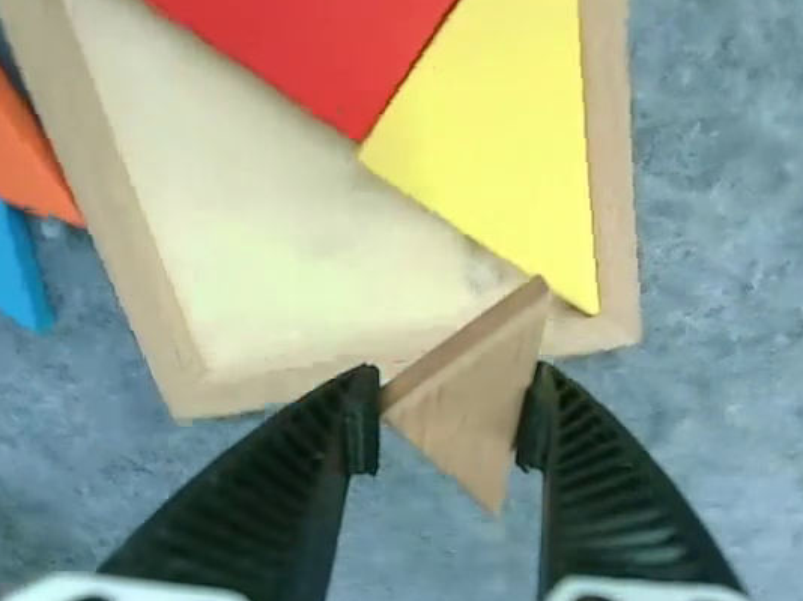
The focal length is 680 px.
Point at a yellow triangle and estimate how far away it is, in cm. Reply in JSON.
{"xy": [480, 134], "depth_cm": 14.2}
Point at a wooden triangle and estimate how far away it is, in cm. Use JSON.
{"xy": [454, 401], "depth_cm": 11.7}
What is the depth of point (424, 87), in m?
0.138
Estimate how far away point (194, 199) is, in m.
0.154
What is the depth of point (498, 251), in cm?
15.4
